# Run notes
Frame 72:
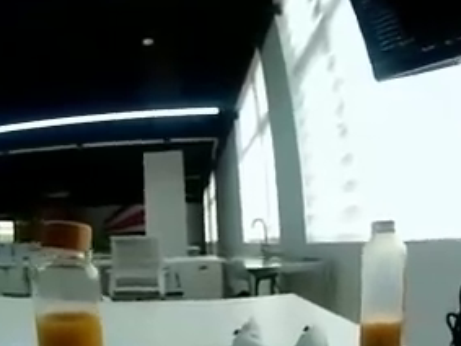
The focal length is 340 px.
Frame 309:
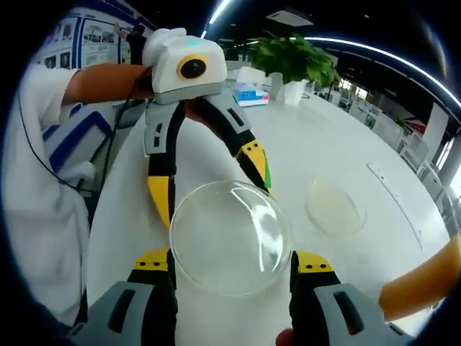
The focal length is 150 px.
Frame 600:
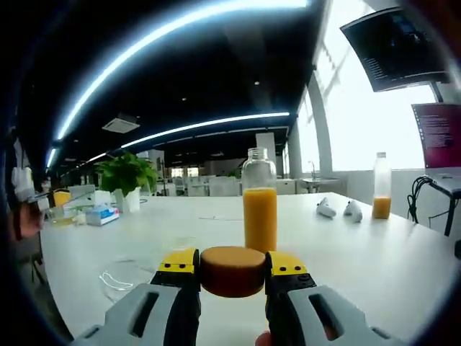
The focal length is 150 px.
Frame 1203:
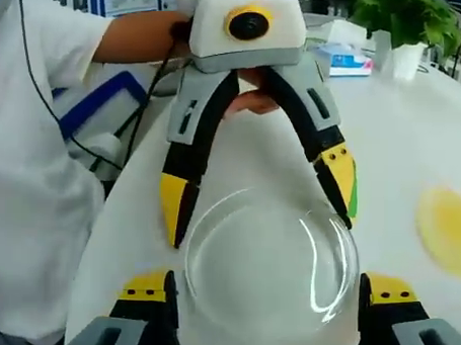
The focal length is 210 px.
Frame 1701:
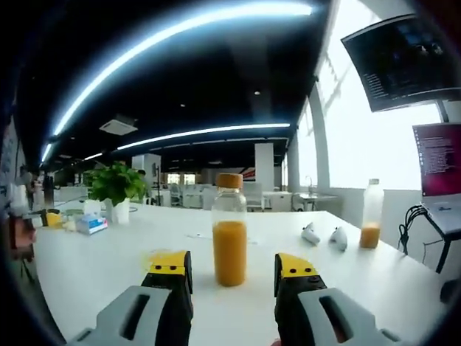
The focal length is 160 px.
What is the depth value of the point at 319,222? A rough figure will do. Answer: 2 feet
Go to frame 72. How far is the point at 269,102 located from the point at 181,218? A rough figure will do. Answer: 10 feet
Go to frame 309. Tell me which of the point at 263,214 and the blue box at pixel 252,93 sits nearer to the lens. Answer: the point at 263,214
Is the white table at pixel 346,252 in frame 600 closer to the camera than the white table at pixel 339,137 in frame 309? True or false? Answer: true
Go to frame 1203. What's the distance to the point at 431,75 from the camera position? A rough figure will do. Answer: 2 feet
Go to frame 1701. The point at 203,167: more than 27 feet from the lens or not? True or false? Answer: false
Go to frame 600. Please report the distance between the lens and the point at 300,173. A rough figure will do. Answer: 14 feet
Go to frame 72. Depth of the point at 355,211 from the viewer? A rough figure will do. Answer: 5 feet
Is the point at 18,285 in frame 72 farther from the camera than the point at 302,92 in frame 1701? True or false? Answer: true
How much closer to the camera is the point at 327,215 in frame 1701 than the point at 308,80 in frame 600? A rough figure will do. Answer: 5 feet
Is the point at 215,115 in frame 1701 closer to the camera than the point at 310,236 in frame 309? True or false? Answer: false
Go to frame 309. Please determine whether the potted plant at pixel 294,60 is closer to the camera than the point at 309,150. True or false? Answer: false
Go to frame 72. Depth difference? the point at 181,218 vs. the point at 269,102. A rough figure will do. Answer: 8 feet
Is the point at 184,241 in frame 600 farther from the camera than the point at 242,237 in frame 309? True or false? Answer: true
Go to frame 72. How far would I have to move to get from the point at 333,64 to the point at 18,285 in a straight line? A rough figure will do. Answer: 15 feet
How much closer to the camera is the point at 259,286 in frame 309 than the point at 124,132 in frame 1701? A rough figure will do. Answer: 12 feet
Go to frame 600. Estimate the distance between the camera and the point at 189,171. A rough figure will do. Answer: 17 feet
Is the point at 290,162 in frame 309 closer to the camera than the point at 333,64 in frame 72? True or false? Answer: true
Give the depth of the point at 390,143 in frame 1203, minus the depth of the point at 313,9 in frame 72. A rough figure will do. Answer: -5 feet
